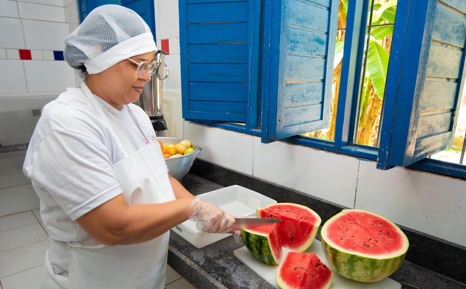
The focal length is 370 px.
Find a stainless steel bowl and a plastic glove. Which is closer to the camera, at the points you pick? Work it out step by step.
Stainless steel bowl: at (181, 161), depth ≈ 161.3 cm
Plastic glove: at (210, 217), depth ≈ 108.0 cm
Comparison: 108.0 < 161.3
Closer: plastic glove
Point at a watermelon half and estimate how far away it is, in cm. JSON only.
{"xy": [363, 245], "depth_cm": 105.4}
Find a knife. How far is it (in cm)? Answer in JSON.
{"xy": [246, 223], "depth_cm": 116.1}
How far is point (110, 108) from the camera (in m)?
1.065
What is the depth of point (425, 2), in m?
0.911
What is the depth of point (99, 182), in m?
0.887
